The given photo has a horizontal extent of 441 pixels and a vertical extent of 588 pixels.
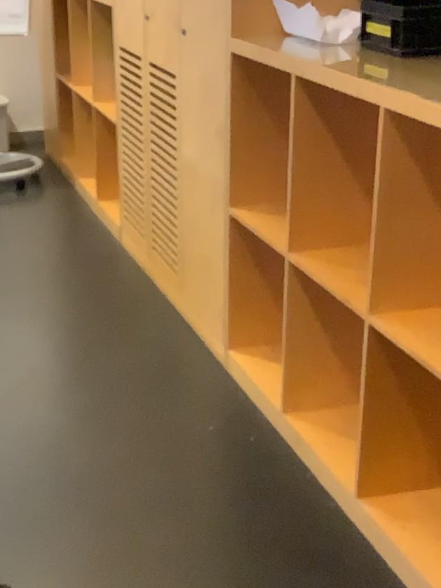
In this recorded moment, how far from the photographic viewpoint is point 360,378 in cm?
276

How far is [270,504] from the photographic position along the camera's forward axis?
9.60ft

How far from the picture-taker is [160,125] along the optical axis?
4381mm

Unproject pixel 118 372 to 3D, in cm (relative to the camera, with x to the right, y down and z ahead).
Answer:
(-34, 26, 376)

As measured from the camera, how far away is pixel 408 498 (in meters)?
2.77

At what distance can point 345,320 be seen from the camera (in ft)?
9.99

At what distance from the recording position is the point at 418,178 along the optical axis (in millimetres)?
2691

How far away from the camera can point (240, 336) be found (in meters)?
3.75

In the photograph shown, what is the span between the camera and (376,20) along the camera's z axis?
3.03 meters

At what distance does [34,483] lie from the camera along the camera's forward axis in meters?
3.01

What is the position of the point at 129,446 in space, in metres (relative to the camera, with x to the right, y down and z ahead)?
(-0.26, 0.44, 3.23)
